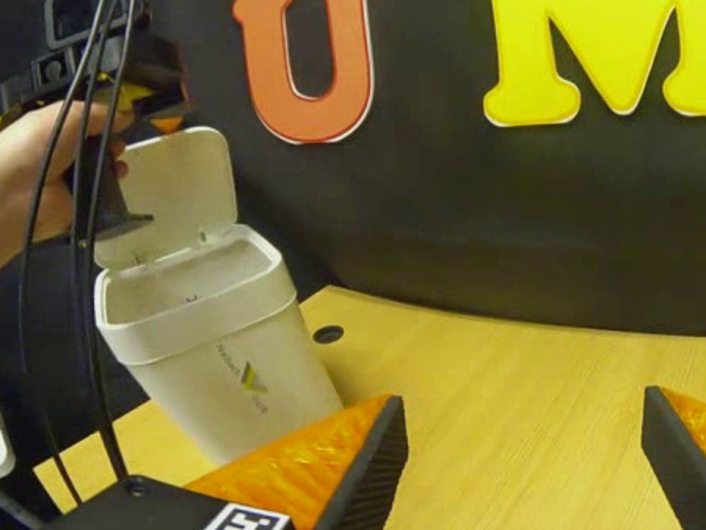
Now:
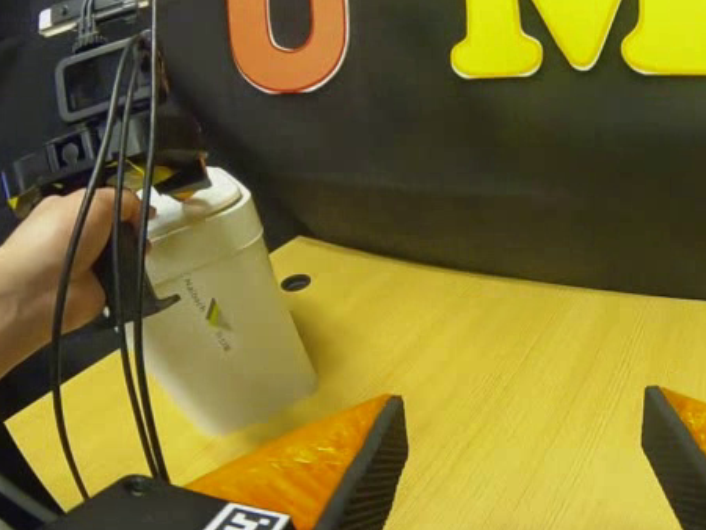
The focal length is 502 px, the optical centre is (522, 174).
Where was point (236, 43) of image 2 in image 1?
[256, 91]
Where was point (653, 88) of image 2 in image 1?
[697, 129]
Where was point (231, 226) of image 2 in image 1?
[264, 290]
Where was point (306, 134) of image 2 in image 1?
[334, 185]
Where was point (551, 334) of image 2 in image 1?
[600, 383]
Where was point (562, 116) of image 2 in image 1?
[602, 160]
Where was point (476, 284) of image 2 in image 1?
[518, 333]
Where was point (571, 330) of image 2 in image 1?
[621, 377]
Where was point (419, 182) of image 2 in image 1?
[456, 232]
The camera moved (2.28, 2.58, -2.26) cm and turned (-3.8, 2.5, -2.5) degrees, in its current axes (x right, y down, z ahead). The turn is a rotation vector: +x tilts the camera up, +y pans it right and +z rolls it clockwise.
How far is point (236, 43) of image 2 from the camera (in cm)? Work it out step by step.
In image 1: (256, 91)
Lens distortion: too large to triangulate
Depth ~ 70.2 cm
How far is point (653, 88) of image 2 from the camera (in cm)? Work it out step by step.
In image 1: (697, 129)
Lens distortion: too large to triangulate
Depth ~ 52.4 cm
